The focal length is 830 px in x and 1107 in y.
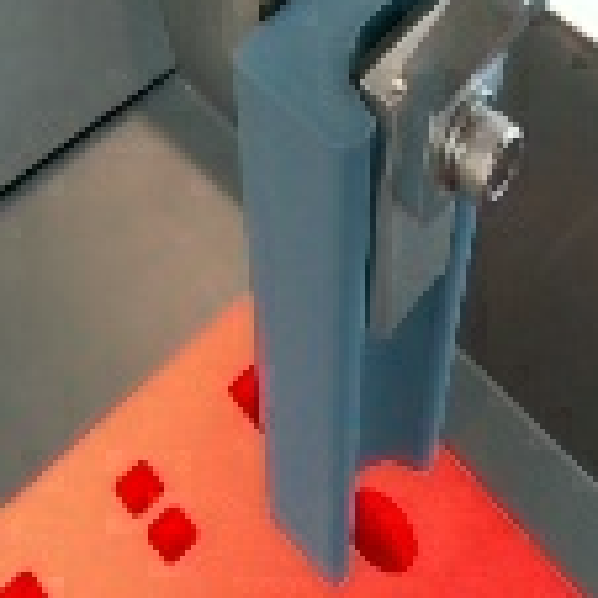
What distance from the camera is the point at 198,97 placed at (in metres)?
0.591

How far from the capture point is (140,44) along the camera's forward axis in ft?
1.926

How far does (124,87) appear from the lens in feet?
1.902

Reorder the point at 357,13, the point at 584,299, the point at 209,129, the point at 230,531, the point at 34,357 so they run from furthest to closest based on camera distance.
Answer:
1. the point at 209,129
2. the point at 34,357
3. the point at 584,299
4. the point at 230,531
5. the point at 357,13

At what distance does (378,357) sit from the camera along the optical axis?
0.553 ft

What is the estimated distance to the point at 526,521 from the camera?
429mm

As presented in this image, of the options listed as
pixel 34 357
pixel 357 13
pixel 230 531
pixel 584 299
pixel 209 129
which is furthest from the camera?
pixel 209 129

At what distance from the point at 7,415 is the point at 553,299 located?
0.976ft

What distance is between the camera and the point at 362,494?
0.382 m

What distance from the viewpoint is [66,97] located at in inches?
21.96

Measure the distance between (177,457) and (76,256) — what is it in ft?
0.552

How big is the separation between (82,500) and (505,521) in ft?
0.634

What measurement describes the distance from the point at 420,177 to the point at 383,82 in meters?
0.012

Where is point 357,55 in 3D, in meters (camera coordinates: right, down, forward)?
(0.009, -0.027, 0.124)

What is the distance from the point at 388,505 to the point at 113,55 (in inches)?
12.82

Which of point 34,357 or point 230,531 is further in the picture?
point 34,357

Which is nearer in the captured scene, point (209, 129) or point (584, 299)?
point (584, 299)

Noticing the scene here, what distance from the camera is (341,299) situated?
0.434 ft

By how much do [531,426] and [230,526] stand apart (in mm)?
188

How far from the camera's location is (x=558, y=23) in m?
0.387

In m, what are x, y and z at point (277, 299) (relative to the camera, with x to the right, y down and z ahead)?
(-0.004, 0.000, 0.144)

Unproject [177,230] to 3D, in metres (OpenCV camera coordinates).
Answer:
(-0.076, -0.032, 0.526)
